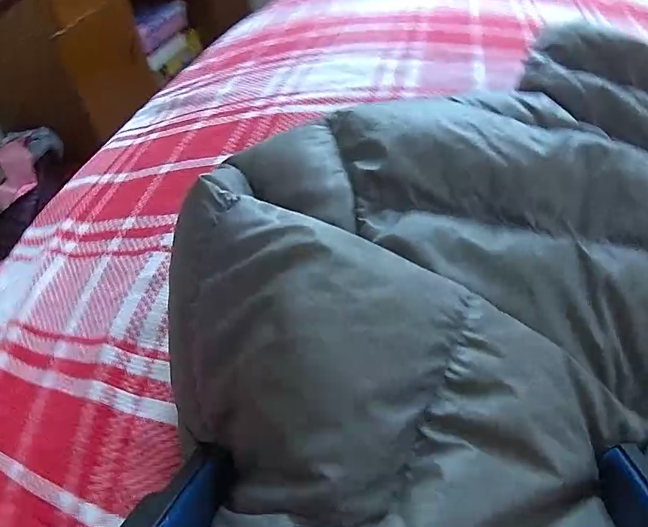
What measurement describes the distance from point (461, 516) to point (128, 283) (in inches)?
5.99

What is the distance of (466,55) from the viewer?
9.63 inches

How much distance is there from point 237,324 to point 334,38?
0.266 m

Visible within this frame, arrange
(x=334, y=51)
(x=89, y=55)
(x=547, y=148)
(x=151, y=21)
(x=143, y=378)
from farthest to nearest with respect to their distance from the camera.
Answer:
(x=151, y=21) > (x=89, y=55) > (x=334, y=51) > (x=143, y=378) > (x=547, y=148)

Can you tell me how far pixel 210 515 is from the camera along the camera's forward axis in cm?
9.1

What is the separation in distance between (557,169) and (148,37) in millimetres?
1635

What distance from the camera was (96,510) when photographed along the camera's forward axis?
0.110 metres

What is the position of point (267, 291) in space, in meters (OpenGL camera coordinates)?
(-0.013, -0.006, -0.097)

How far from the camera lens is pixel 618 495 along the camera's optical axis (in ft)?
0.237

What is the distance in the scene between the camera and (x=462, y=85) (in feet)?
0.715

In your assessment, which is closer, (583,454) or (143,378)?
(583,454)

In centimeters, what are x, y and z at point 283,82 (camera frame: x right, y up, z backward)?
(-2.9, 11.1, -25.6)

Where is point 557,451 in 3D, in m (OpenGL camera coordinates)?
(0.048, -0.039, -0.077)

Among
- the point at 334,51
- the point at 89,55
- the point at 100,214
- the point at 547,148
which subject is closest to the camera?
the point at 547,148

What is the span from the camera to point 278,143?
0.454ft

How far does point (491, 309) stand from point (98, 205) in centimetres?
21.1

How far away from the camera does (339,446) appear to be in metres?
0.082

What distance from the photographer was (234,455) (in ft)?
0.323

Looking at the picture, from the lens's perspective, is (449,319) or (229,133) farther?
(229,133)

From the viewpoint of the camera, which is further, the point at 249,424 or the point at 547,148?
the point at 547,148

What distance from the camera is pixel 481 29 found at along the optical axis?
0.905 feet

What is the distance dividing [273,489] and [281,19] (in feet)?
1.273

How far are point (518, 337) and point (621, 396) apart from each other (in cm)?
3.4
